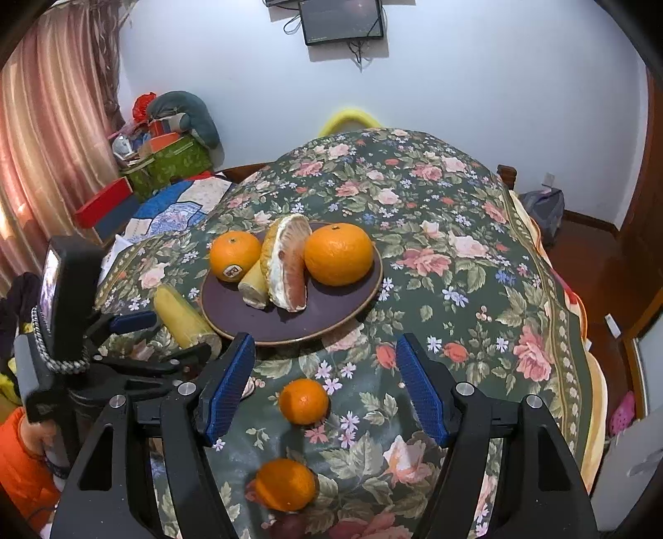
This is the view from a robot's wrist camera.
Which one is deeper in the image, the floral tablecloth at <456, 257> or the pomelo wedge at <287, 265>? The floral tablecloth
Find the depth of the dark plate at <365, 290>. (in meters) 0.234 meters
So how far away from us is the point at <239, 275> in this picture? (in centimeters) 25.7 centimeters
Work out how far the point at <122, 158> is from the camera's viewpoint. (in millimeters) 1191 millimeters
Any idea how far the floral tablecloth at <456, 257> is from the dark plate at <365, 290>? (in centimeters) 12.4 centimeters
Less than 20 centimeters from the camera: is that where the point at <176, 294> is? No
